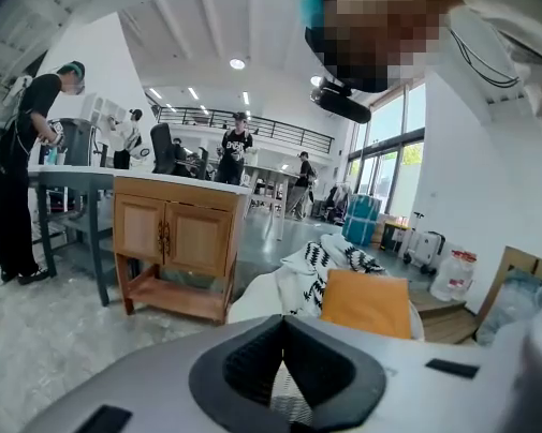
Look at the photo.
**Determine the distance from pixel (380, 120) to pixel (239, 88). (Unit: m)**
About 5.23 metres apart.

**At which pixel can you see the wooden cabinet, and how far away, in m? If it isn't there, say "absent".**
(176, 245), 0.62 metres

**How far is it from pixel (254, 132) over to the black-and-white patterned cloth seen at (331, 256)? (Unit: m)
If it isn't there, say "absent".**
Looks like 6.78 metres.

